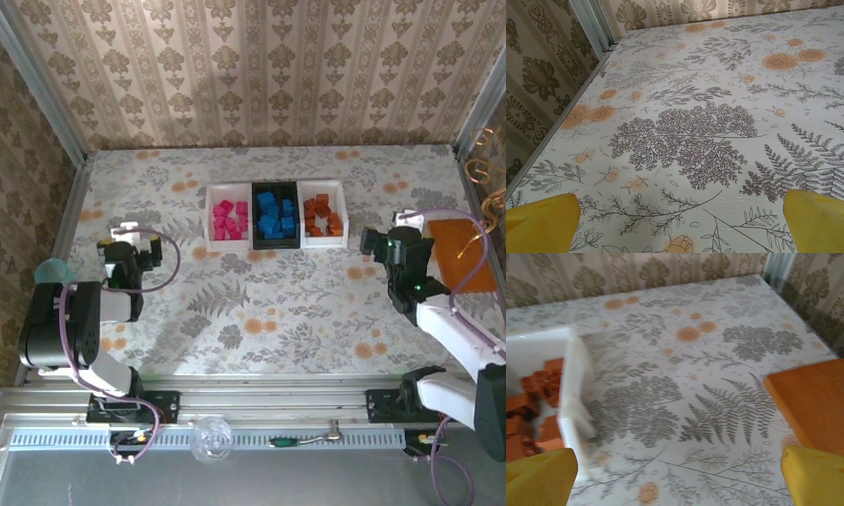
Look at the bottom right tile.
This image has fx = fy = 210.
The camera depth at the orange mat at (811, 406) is 24.8 cm.
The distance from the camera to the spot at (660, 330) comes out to 36.9 cm.
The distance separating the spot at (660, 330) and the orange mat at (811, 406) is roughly 25.8 cm.
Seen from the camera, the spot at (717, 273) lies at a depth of 48.3 cm.
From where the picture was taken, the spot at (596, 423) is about 26.3 cm away.
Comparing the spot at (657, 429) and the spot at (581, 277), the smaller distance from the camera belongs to the spot at (657, 429).
